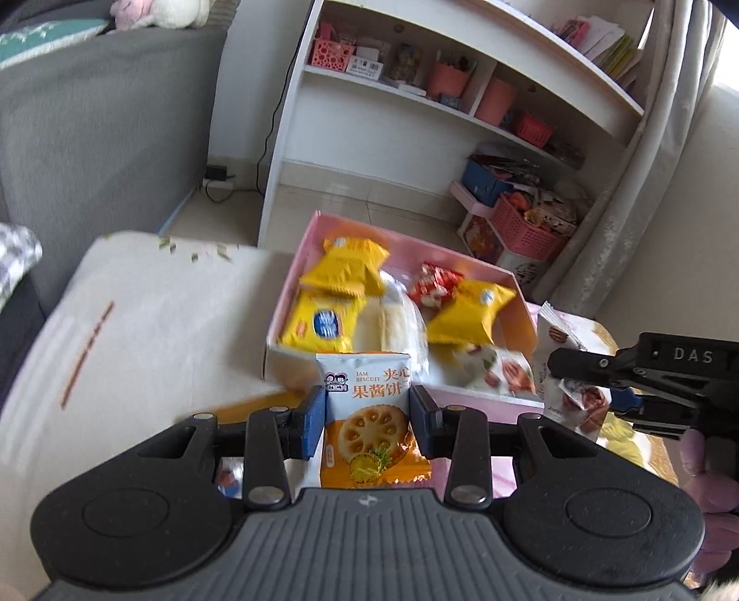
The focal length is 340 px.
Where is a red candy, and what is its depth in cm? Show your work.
Position in the image: (434, 285)
Edges: (416, 278), (451, 296)
Size in the image = √((451 − 416)² + (296 − 278)²) = 39 px
True size ≈ 4.1 cm
Depth = focal length × true size / size in the image = 340 × 4.1 / 39 = 35.7 cm
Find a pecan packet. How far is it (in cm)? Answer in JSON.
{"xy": [506, 375], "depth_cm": 25.6}
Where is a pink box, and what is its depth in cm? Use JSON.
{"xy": [296, 268], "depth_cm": 28.4}
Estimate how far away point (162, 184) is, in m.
0.608
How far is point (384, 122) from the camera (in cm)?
98.3
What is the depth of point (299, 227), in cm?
95.5
